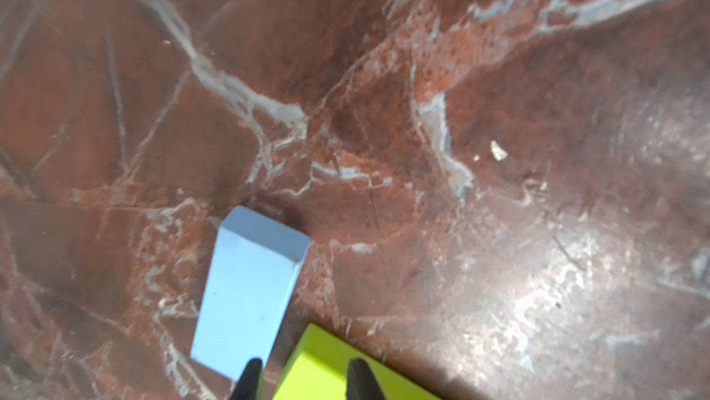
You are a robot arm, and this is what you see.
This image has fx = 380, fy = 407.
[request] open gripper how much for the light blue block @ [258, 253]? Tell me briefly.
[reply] Around 2.9 centimetres, I'd say.
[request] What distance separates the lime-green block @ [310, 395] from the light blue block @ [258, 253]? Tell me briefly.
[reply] Around 5.6 centimetres.
